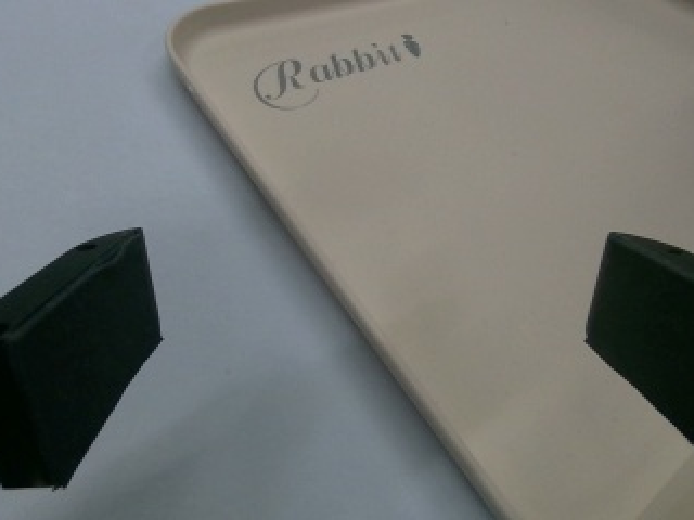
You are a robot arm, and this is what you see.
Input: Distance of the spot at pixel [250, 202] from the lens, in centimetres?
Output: approximately 17.8 cm
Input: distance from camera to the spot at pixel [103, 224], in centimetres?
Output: approximately 16.2 cm
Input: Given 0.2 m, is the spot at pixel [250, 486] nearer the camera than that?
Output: yep
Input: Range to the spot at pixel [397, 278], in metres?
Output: approximately 0.169 m
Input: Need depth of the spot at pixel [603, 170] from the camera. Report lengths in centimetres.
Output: approximately 22.5 cm
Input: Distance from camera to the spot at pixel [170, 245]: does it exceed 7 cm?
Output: yep
